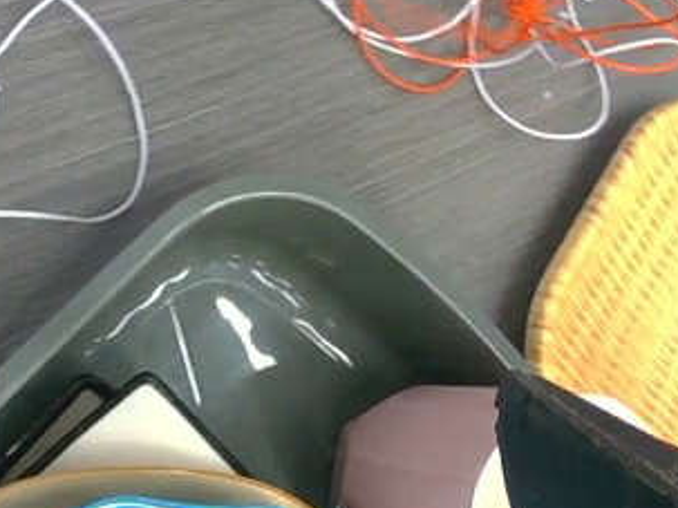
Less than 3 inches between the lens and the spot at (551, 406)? No
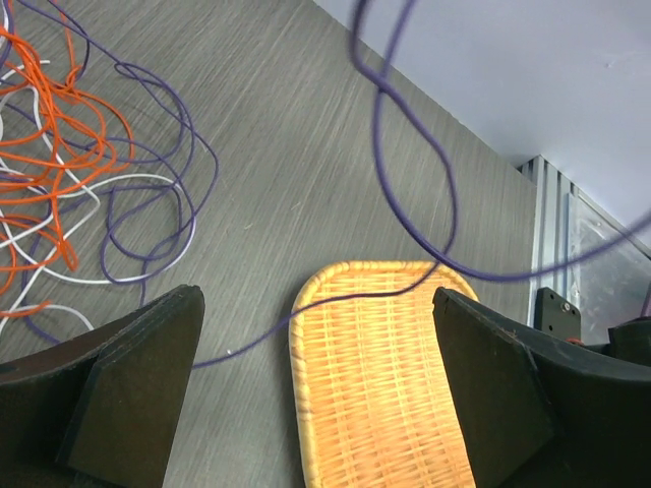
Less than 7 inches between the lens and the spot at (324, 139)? No
